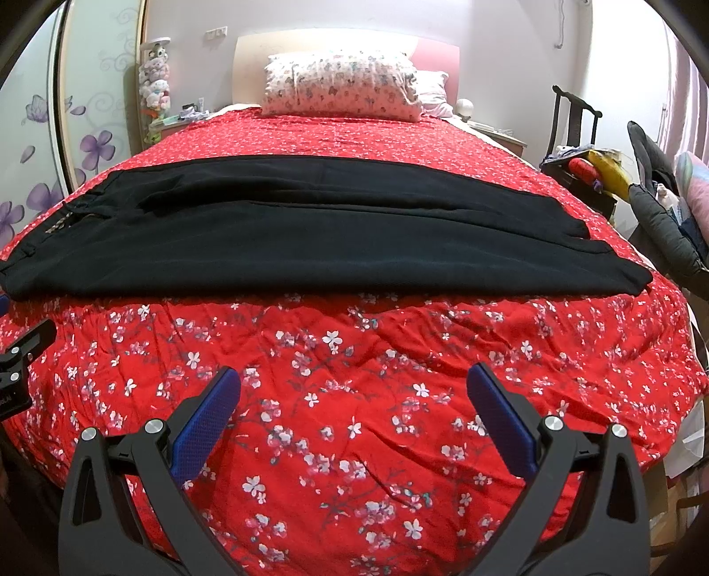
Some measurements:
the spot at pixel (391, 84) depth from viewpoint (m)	0.894
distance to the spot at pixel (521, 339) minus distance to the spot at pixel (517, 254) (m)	-0.085
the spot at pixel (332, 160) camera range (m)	0.426
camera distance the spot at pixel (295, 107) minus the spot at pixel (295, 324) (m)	0.803
